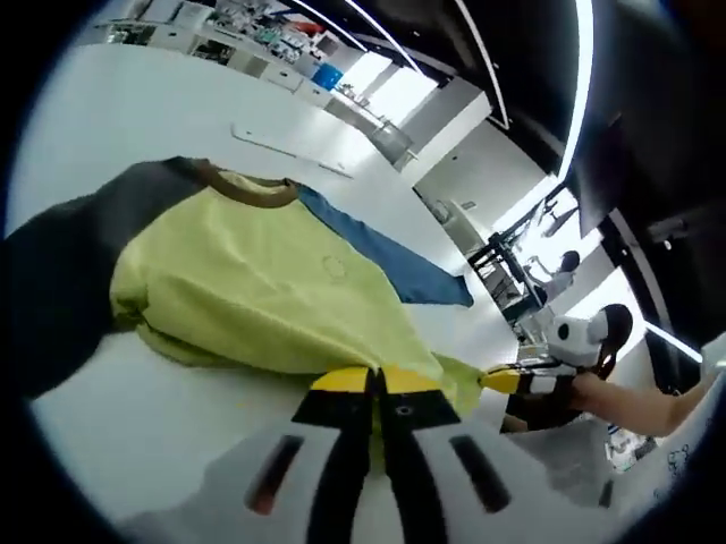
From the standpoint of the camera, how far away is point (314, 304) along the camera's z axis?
20.6 centimetres

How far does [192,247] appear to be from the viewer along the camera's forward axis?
0.148 metres

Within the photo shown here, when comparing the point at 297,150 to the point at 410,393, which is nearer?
the point at 410,393

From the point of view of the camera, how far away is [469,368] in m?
0.251

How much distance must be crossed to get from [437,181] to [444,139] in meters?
1.153

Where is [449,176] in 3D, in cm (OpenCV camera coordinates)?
(173.2, -203.0, 496.8)

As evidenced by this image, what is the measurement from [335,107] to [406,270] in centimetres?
300.8

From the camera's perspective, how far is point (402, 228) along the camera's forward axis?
52.3cm

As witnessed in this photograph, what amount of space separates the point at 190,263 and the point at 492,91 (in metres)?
5.024

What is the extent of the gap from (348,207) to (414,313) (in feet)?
0.678

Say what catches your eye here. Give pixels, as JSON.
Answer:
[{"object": "white desk", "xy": [148, 419]}]

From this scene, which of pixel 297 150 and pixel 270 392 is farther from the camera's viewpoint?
pixel 297 150

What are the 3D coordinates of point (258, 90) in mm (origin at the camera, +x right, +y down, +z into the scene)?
(-348, -532, 515)

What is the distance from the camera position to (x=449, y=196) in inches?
196.71

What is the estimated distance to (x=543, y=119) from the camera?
2681 millimetres

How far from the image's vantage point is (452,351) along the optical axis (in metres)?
0.333

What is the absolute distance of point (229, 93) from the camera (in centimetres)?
37.8

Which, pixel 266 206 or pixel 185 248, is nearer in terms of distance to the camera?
pixel 185 248
